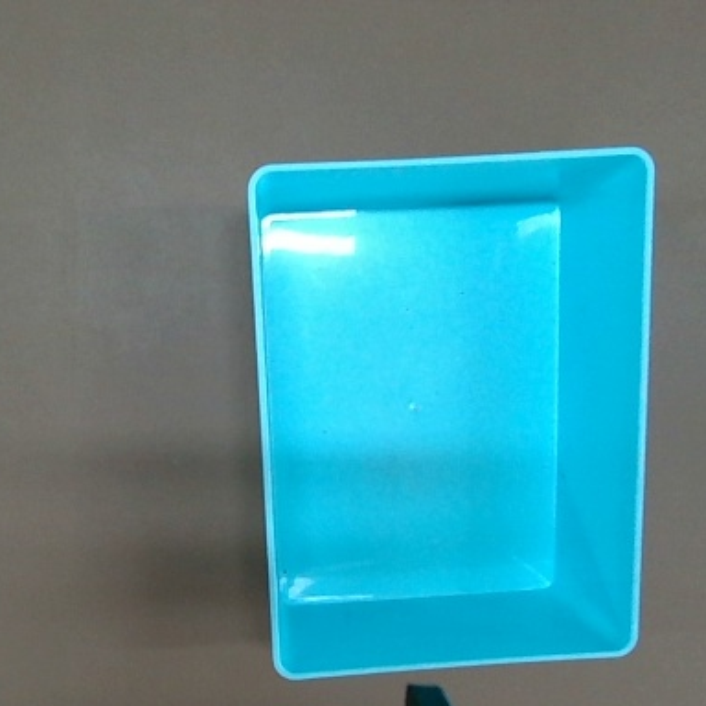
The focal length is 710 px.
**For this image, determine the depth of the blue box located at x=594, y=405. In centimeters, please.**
49.3 cm

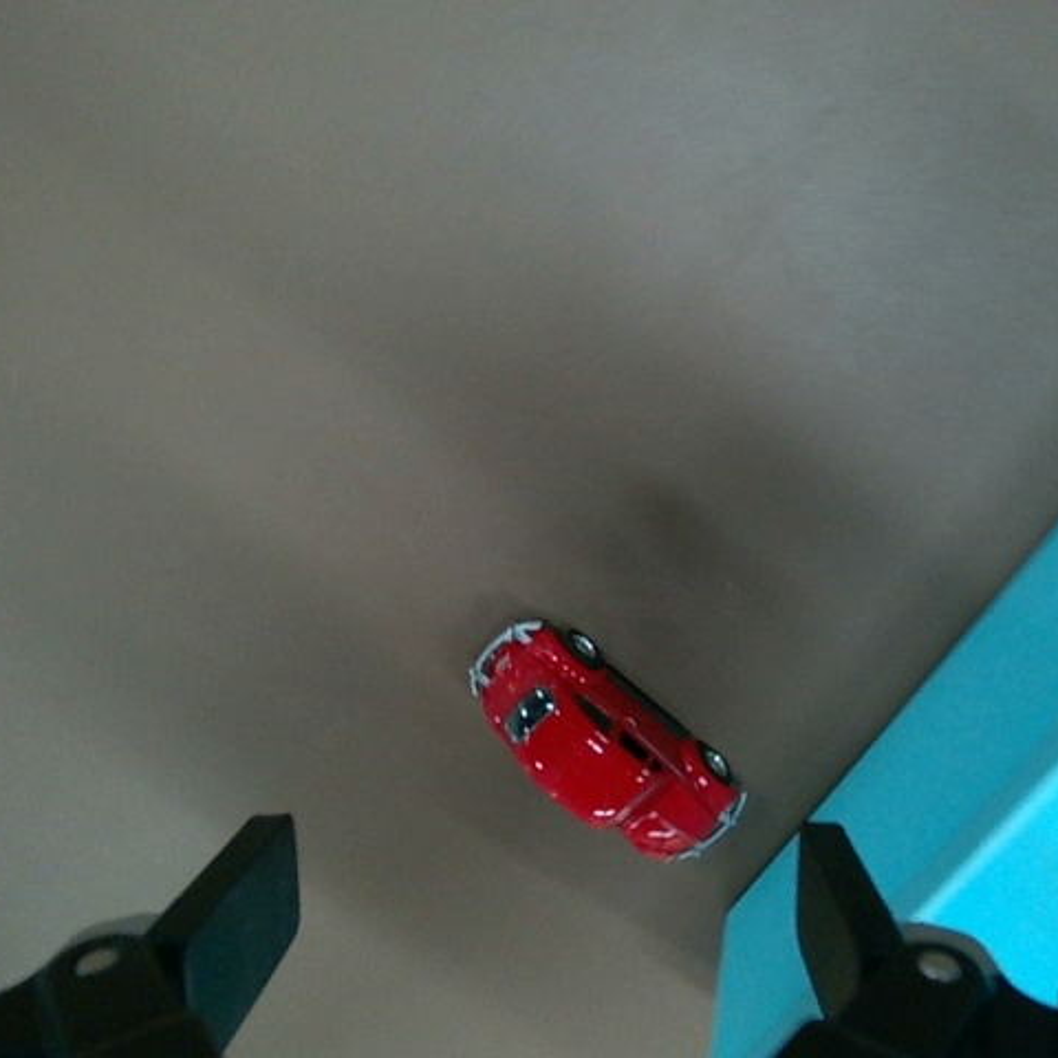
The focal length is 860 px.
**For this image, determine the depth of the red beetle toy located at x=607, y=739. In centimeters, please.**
29.8 cm

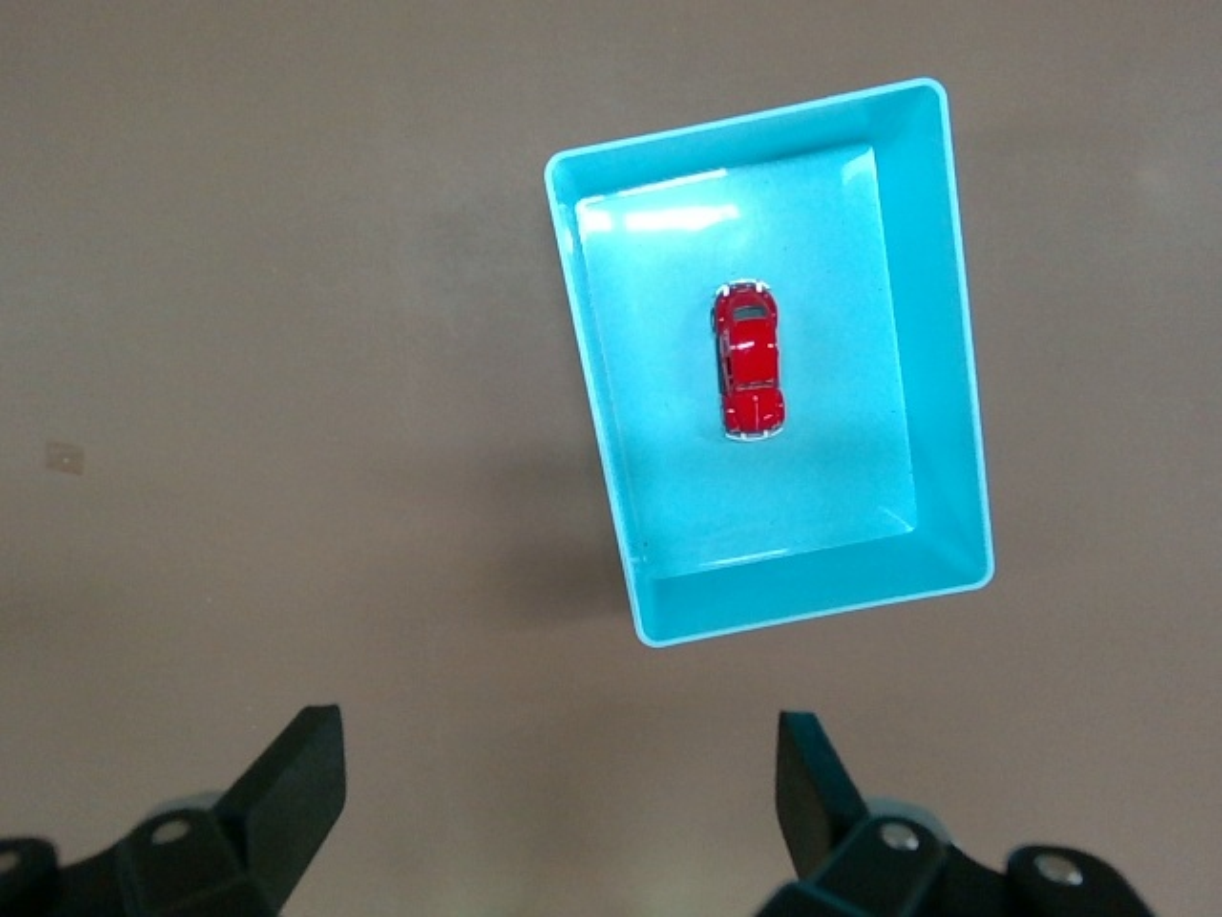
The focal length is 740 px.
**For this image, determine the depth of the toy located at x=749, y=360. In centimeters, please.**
51.9 cm

